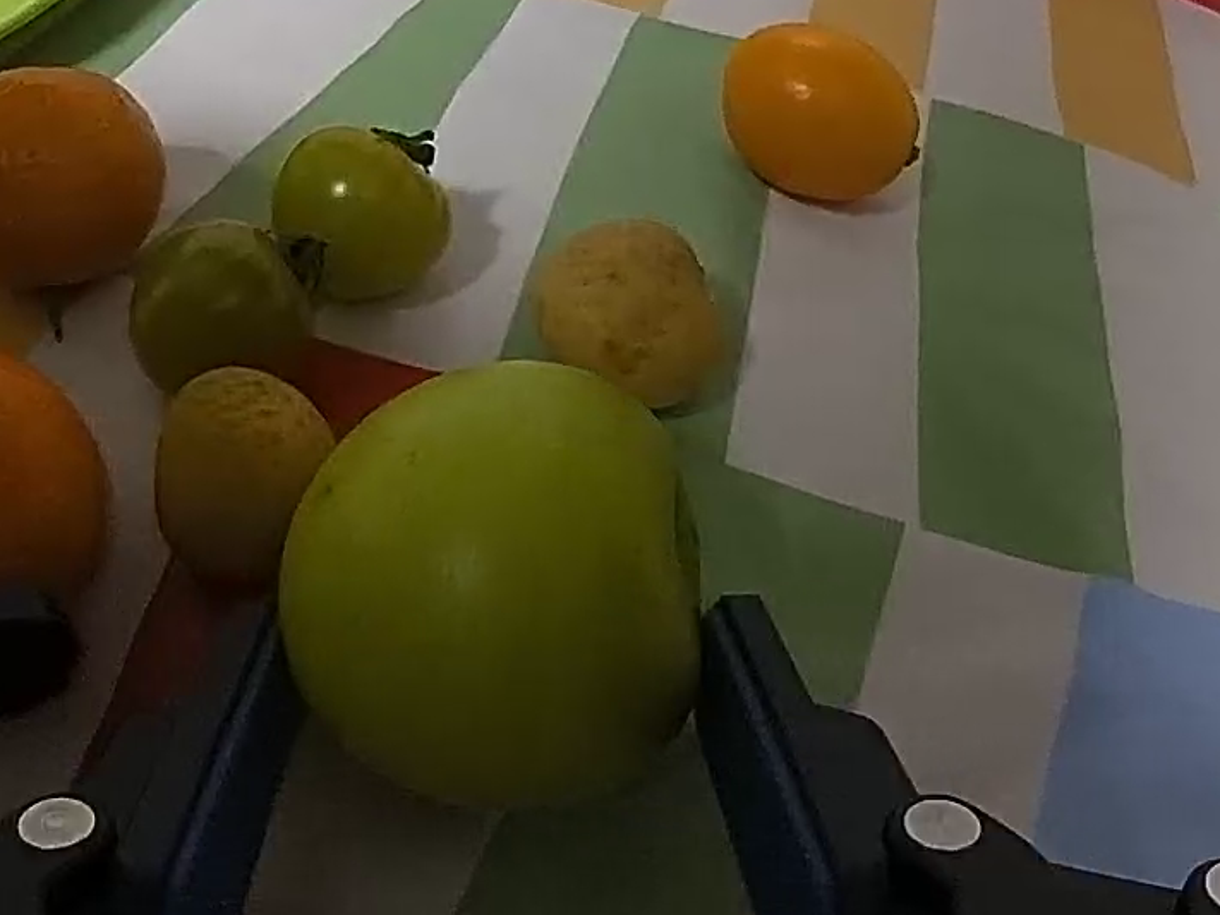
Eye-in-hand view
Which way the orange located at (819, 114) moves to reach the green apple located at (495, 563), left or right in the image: left.
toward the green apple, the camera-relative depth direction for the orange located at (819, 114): closer
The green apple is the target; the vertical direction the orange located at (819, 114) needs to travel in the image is down.
